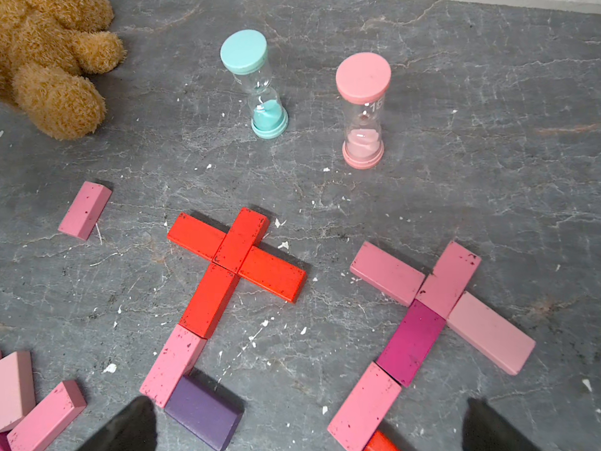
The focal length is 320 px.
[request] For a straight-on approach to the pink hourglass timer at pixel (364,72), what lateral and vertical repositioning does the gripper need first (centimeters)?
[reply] The offset is 3.8cm right and 7.6cm up.
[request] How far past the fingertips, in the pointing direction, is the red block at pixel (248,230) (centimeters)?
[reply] 22.1cm more.
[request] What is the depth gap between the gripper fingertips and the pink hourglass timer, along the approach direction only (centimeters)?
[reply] Something like 22.3cm.
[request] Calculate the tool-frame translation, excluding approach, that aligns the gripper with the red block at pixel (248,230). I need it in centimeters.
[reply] To line the gripper up with the red block at pixel (248,230) in its own frame, it should move 6.6cm left and 5.7cm down.
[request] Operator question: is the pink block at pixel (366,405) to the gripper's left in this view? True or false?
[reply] false
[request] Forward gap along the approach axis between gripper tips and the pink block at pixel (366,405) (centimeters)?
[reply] 10.5cm from the fingertips.
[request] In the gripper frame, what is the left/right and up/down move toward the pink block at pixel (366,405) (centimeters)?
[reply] The sideways and vertical offset from the gripper's axis to the pink block at pixel (366,405) is 4.0cm right and 13.9cm down.
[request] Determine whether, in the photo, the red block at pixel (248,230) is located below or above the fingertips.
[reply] The red block at pixel (248,230) appears above the fingertips in the photo.
